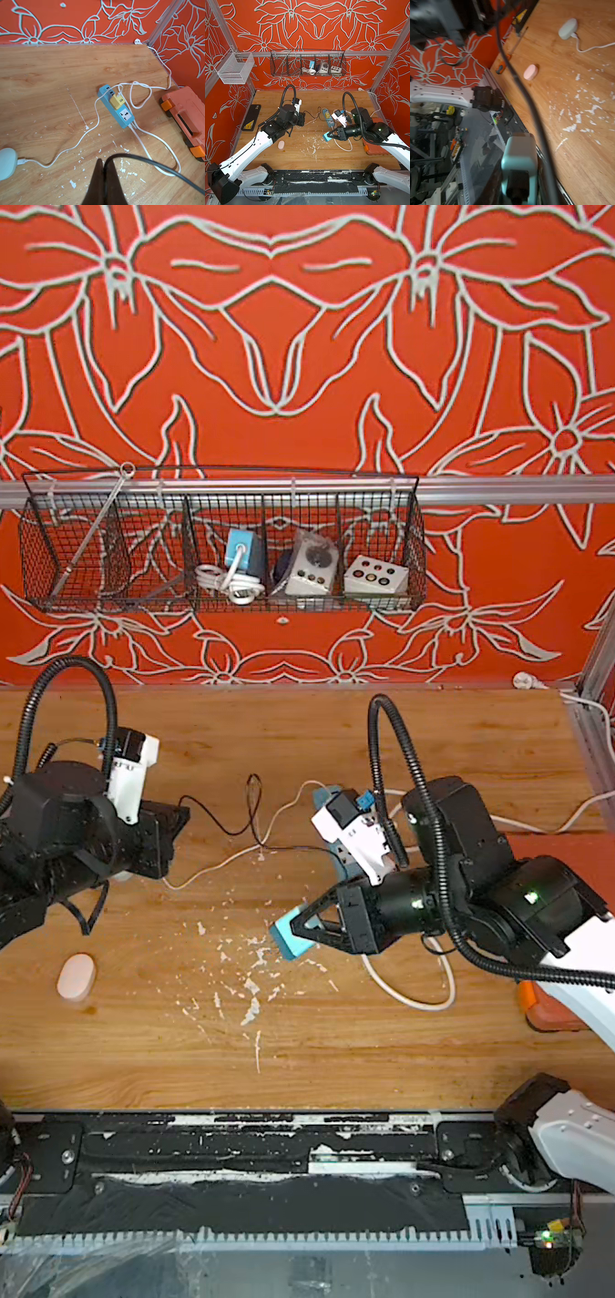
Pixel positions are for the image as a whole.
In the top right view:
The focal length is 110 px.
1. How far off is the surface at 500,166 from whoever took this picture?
Roughly 8.6 centimeters.
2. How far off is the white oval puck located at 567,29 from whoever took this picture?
Roughly 35.4 centimeters.
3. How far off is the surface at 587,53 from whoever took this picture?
Roughly 31.5 centimeters.
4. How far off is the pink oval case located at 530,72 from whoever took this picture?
Roughly 43.0 centimeters.
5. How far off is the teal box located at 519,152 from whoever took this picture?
Roughly 8.4 centimeters.
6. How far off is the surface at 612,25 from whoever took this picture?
Roughly 28.2 centimeters.
